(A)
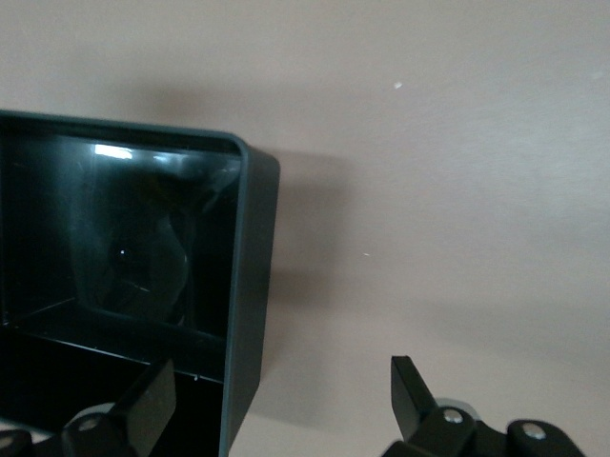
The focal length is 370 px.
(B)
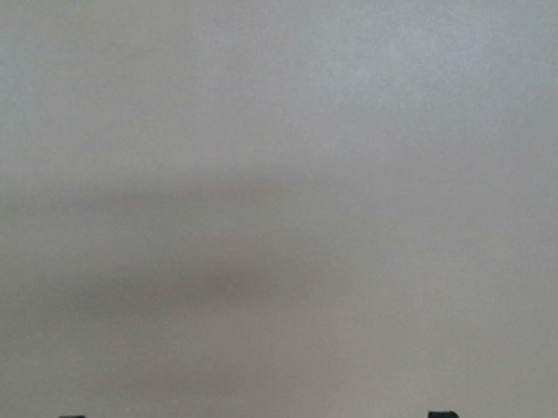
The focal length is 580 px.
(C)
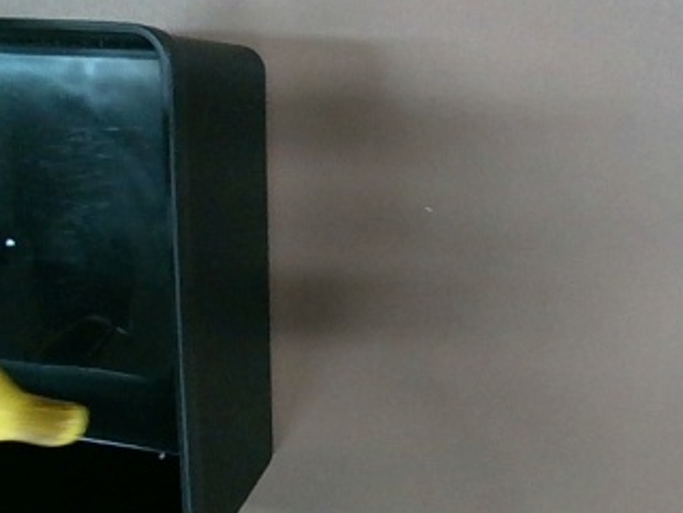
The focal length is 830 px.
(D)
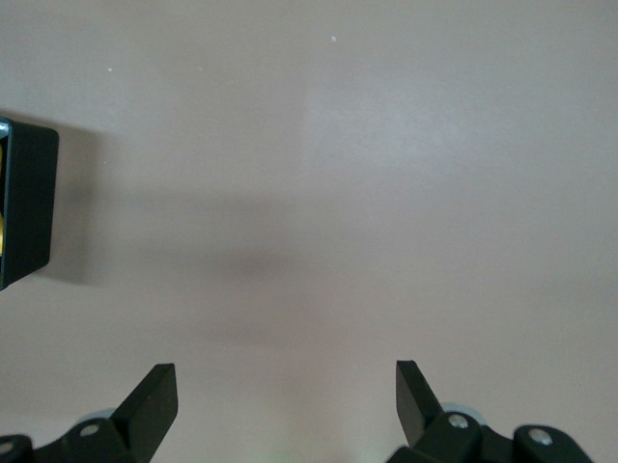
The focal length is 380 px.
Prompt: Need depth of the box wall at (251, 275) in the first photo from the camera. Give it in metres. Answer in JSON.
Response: {"estimate_m": 0.263}

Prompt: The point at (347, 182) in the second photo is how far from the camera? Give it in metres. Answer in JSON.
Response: {"estimate_m": 0.583}

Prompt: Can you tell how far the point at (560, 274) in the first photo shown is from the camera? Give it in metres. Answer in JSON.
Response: {"estimate_m": 0.278}

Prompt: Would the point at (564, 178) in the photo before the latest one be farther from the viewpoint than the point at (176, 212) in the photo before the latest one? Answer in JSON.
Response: {"estimate": true}

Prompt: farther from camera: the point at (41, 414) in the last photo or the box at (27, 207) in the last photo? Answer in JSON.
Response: {"estimate": "point at (41, 414) in the last photo"}

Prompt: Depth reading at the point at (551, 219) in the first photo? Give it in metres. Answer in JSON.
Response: {"estimate_m": 0.274}

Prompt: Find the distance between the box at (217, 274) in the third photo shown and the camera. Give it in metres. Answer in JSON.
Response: {"estimate_m": 0.358}

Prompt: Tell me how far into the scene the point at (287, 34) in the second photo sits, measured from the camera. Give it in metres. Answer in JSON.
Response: {"estimate_m": 0.561}

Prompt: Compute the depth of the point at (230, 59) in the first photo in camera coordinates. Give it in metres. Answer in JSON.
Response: {"estimate_m": 0.309}

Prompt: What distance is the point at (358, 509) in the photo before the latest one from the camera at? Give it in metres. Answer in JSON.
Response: {"estimate_m": 0.445}

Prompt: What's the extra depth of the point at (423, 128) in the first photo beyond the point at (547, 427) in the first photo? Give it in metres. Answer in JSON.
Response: {"estimate_m": 0.188}

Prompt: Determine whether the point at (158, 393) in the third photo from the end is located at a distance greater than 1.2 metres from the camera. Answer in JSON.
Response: {"estimate": false}

